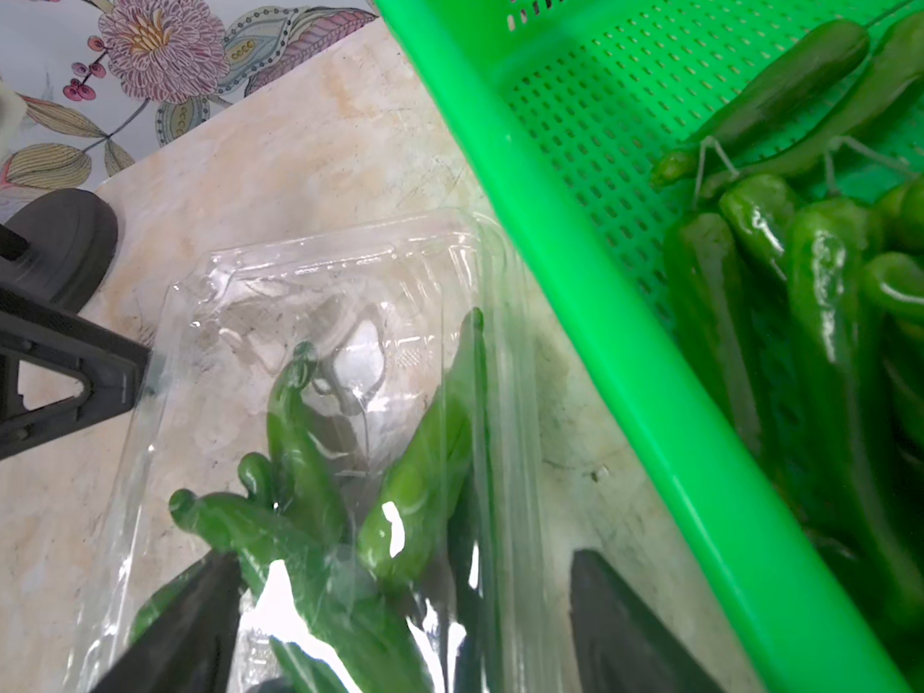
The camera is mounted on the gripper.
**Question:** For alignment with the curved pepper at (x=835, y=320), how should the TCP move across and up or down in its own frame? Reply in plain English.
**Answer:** To center the curved pepper at (x=835, y=320) on the tool axis, the gripper moves 12.1 centimeters right and 2.4 centimeters up.

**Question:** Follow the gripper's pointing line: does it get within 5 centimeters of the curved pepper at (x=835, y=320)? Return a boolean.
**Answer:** false

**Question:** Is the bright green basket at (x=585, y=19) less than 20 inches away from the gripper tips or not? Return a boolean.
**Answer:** true

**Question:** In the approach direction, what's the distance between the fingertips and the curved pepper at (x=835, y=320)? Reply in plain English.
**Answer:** The along-axis distance from the fingertips to the curved pepper at (x=835, y=320) works out to 5.9 centimeters.

